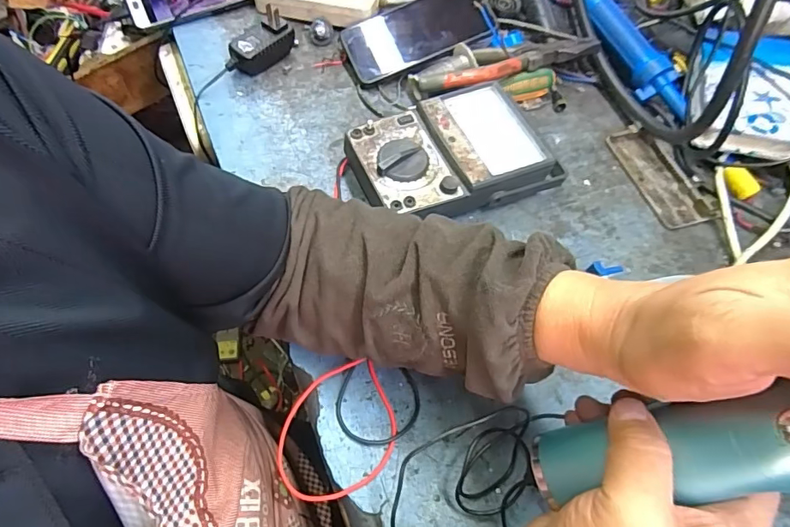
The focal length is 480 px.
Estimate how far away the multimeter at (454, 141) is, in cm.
45.8
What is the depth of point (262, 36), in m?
0.52
